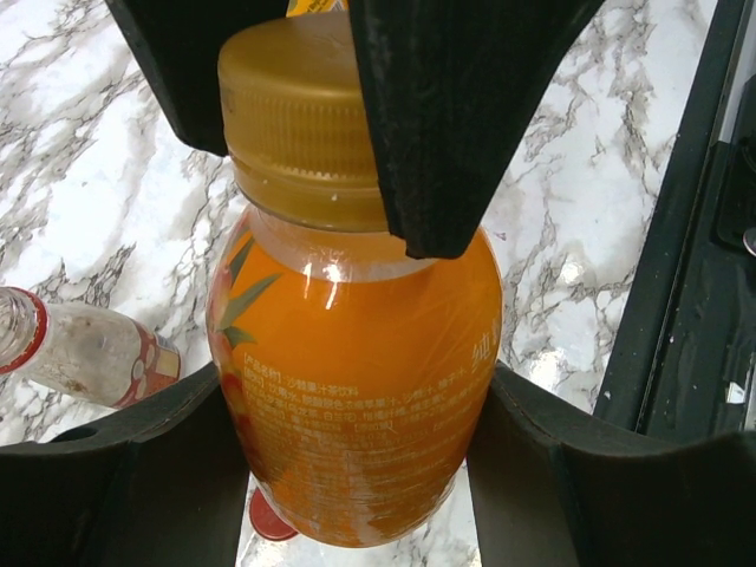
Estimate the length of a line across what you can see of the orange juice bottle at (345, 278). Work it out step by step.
Physical span ≈ 5.3 cm
Opposite edges: (215, 273), (501, 285)
Apparent span = sqrt((501 - 215)^2 + (285 - 273)^2) = 286 px
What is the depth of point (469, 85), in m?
0.05
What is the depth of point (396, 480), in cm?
9.4
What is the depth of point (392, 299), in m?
0.07
